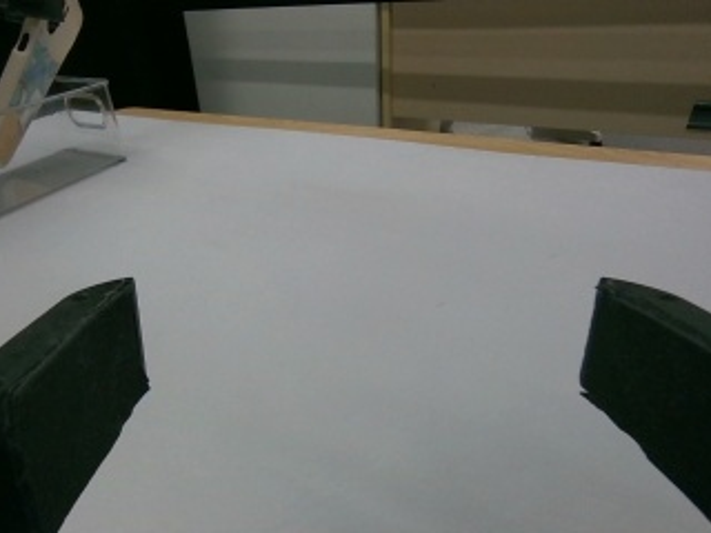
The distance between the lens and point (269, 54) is 159.2cm.
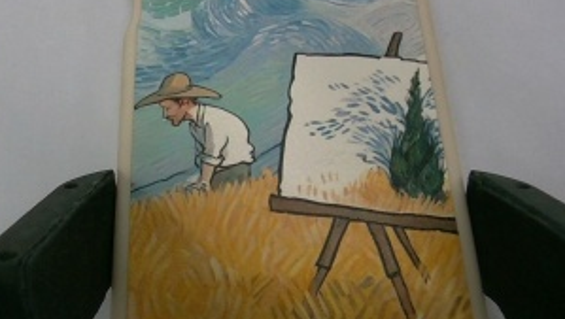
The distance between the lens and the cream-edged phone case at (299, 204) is 8.2cm.
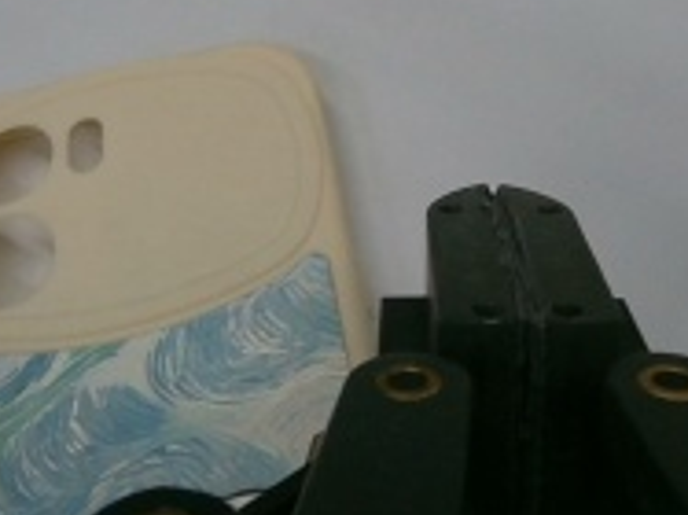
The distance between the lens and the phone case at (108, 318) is 14.9cm.
